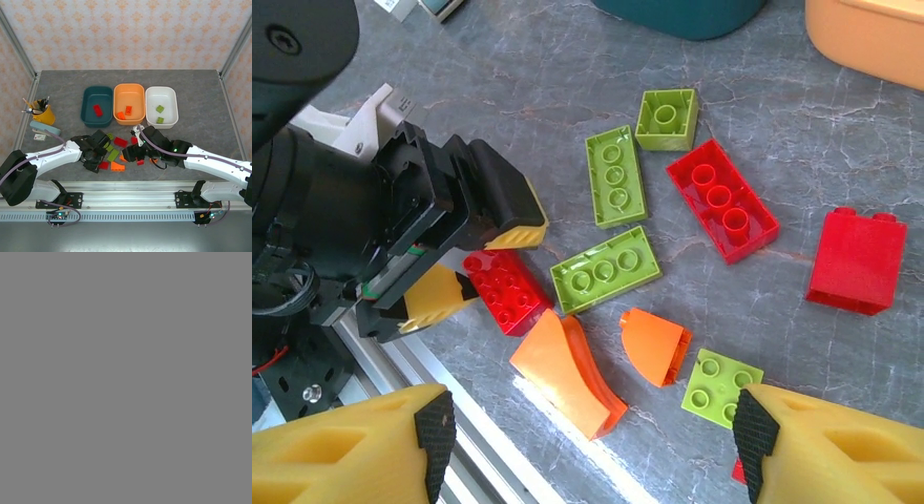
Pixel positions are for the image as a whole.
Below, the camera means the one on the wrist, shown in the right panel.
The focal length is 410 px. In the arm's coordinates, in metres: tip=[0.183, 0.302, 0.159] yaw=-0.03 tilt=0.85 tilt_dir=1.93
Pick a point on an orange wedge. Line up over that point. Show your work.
Orange wedge: pixel (568, 371)
Spot straight below the gripper: (692, 392)
Gap right in the picture ≈ -0.061 m
Gap up in the picture ≈ 0.009 m
Picture right, in the arm's axes = (cos(yaw), sin(yaw)) = (cos(-0.03), sin(-0.03)) = (1.000, -0.030)
Picture up, in the arm's axes = (-sin(yaw), cos(yaw)) = (0.030, 1.000)
Move = gap right · picture right + gap up · picture up = -0.061 · (1.000, -0.030) + 0.009 · (0.030, 1.000) = (-0.061, 0.011) m
Target = tip + move = (0.183, 0.302) + (-0.061, 0.011) = (0.122, 0.313) m
Distance to move = √((-0.061)² + 0.011²) = 0.062 m
Lined up already (within 0.02 m)? 0.062 ≥ 0.02, so no
